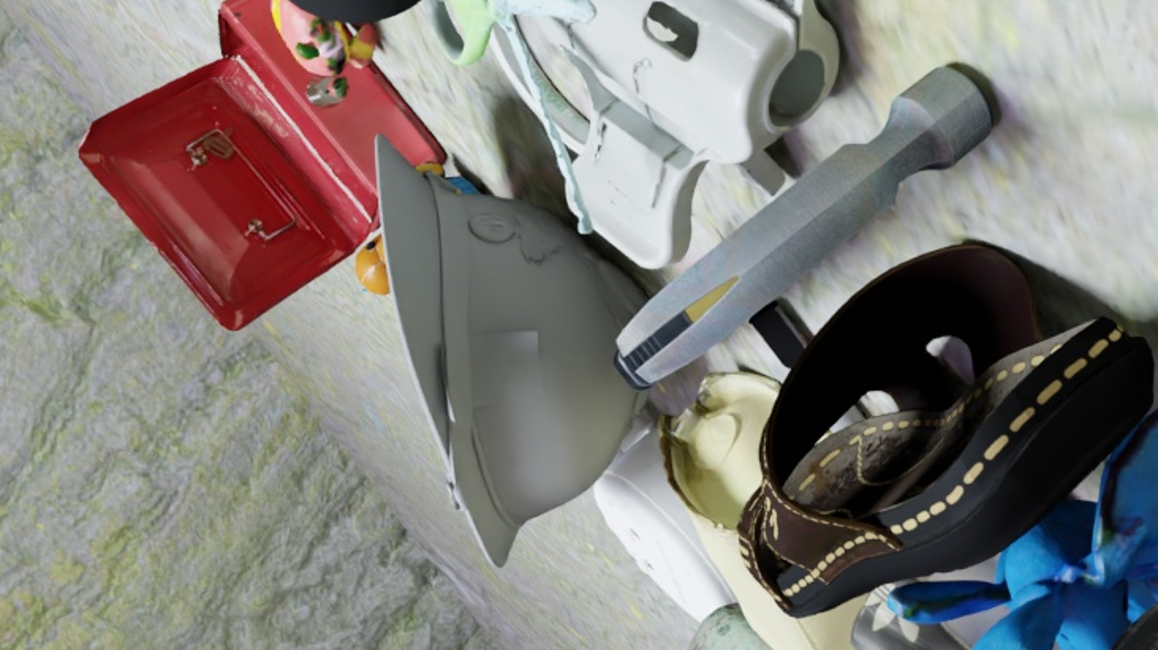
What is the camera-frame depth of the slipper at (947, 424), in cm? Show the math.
Opposite edges: (787, 615), (1105, 319)
Physical span across the line of sight ≈ 14.2 cm
Span in pixels = √((1105 − 787)² + (615 − 319)²) = 434 px
Focal length ≈ 1450 px
Depth = focal length × physical span ÷ span in pixels = 1450 × 14.2 ÷ 434 = 47.4 cm
